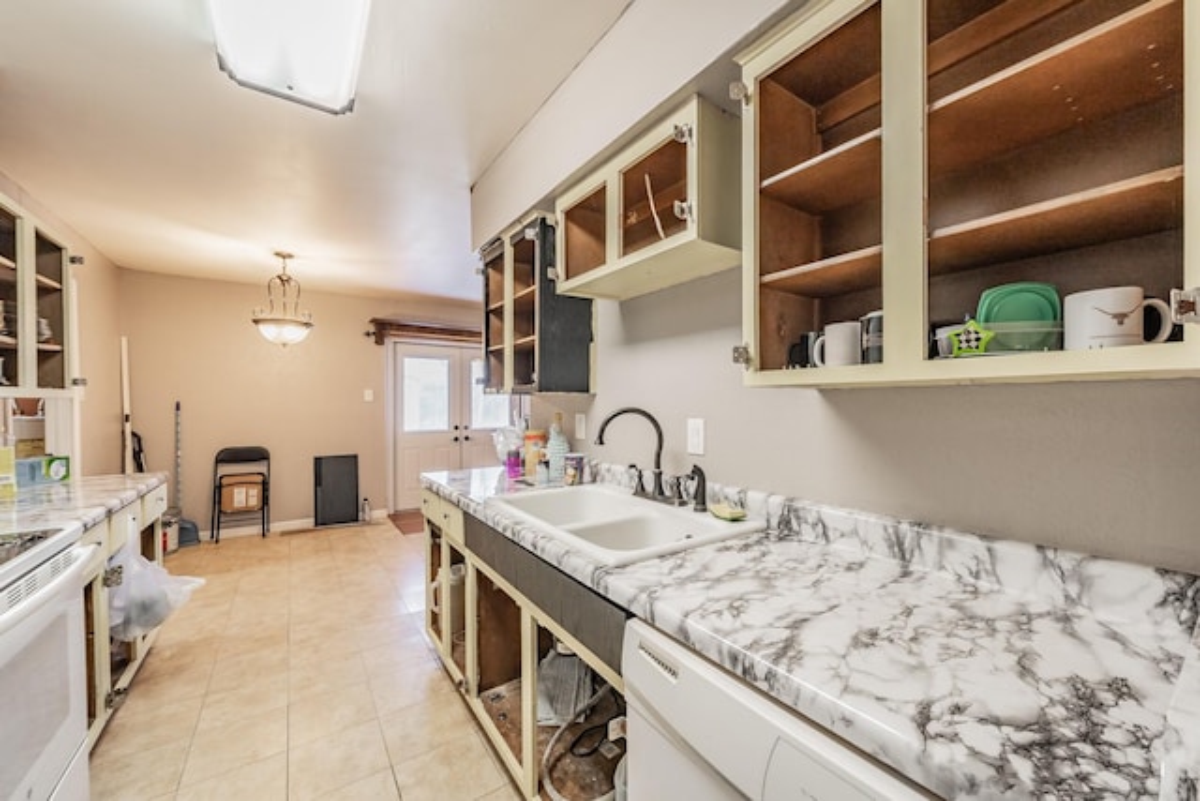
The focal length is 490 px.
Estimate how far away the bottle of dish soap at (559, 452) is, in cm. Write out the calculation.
Edge pixels: (561, 413), (550, 482)
Physical size ≈ 31.8 cm
Size in the image = √((561 − 550)² + (482 − 413)²) = 70 px
Depth = focal length × physical size ÷ size in the image = 490 × 31.8 ÷ 70 = 222.6 cm
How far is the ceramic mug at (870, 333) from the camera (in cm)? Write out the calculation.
Edge pixels: (871, 311), (871, 364)
Physical size ≈ 10.1 cm
Size in the image = 364 − 311 = 53 px
Depth = focal length × physical size ÷ size in the image = 490 × 10.1 ÷ 53 = 93.4 cm
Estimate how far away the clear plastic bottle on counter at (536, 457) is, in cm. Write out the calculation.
Edge pixels: (533, 430), (533, 478)
Physical size ≈ 23.1 cm
Size in the image = 478 − 430 = 48 px
Depth = focal length × physical size ÷ size in the image = 490 × 23.1 ÷ 48 = 235.8 cm
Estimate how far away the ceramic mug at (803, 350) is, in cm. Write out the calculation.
Edge pixels: (803, 332), (803, 368)
Physical size ≈ 8.3 cm
Size in the image = 368 − 332 = 36 px
Depth = focal length × physical size ÷ size in the image = 490 × 8.3 ÷ 36 = 113.0 cm
